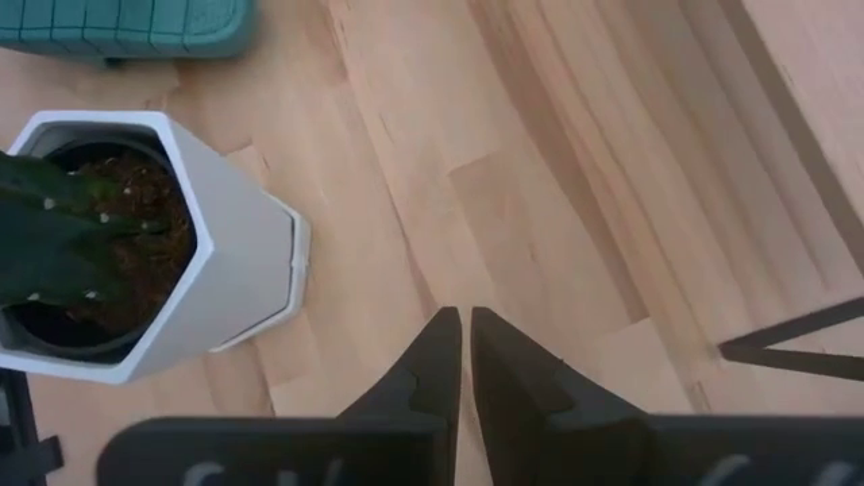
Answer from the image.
The teal slide — how much sideways and how much up or down to line up? I need it in millimeters. A rough figure will do. Tell me briefly.
Answer: 262 millimeters to the left and 95 millimeters up.
